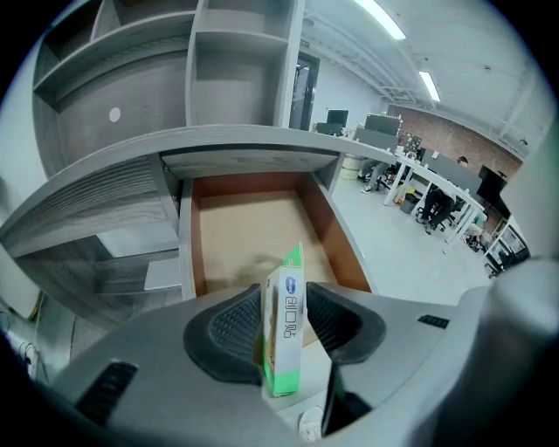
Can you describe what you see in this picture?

Your gripper is holding a small white and green box in front of an open drawer in a grey wooden desk with shelves, with an office of desks, monitors and seated people in the background.

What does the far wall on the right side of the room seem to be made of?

Reddish-brown brick

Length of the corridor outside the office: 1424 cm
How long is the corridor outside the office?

The corridor outside the office is 1424 cm long.

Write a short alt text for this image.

A gripper holds a white and green carton near an open drawer in an office.

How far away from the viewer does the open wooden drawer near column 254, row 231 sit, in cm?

18.9

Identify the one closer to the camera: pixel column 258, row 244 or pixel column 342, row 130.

pixel column 258, row 244

